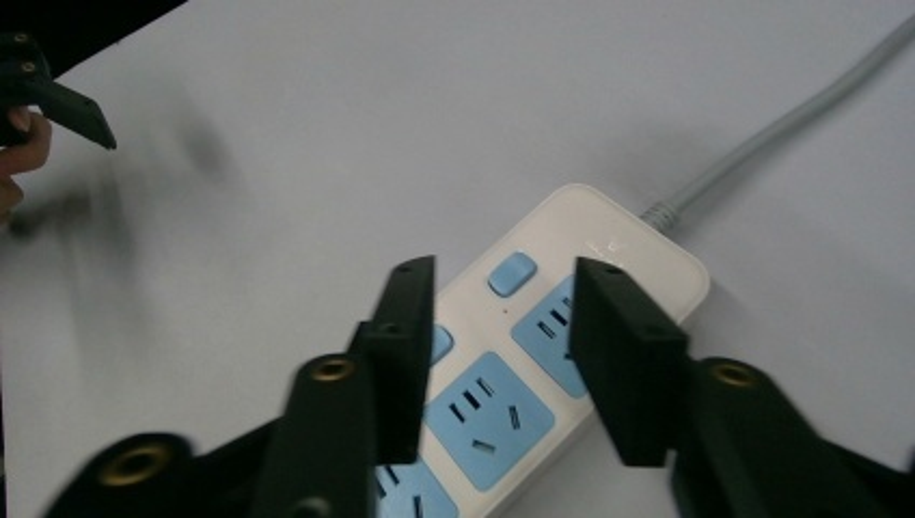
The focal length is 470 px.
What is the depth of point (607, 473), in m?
0.166
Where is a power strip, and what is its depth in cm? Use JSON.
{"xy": [510, 409], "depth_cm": 15.7}
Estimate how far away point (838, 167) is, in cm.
19.7
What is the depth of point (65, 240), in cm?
31.0
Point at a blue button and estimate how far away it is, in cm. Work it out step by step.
Pixel: (516, 270)
Opposite edges: (493, 290), (530, 257)
Size in pixels = sqrt((530 - 493)^2 + (290 - 257)^2) = 50 px
Physical size: about 1.9 cm
Depth = focal length * physical size / size in pixels = 470 * 1.9 / 50 = 17.9 cm
